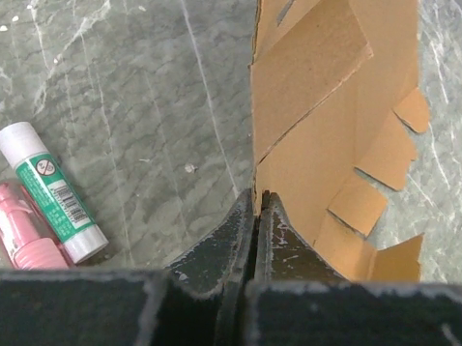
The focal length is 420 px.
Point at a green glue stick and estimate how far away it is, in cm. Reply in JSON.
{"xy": [26, 154], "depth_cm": 22.0}
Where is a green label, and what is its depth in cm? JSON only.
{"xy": [49, 187], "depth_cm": 21.8}
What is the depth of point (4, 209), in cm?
21.2
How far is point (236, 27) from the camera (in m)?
0.35
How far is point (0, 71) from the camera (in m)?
0.25
